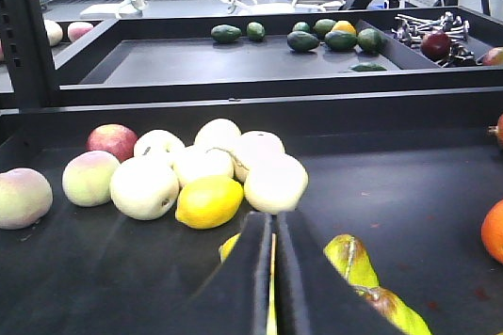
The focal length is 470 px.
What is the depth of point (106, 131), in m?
0.722
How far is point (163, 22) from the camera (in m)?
1.569
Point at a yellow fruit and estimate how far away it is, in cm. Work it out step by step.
Location: (210, 200)
Opposite edges: (177, 202), (240, 202)
Size in the image = 240 - 177 = 63 px
True size ≈ 8.0 cm
Distance from the camera = focal length * true size / size in the image = 470 * 8.0 / 63 = 59.7 cm
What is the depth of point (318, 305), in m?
0.076
